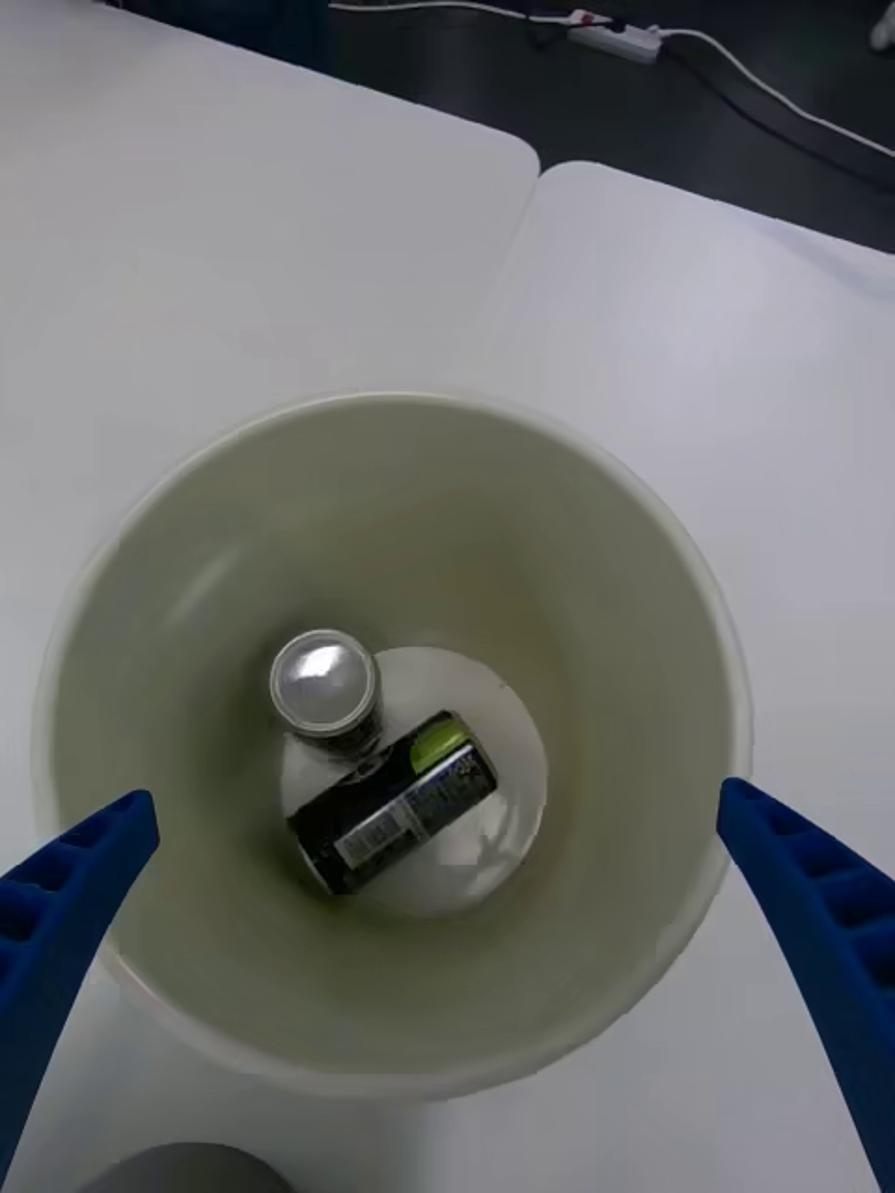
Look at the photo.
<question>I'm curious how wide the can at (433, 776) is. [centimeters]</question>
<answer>About 4.9 cm</answer>
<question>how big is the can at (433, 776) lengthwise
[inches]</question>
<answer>About 4.1 in</answer>
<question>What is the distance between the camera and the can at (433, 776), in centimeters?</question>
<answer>About 37.5 cm</answer>
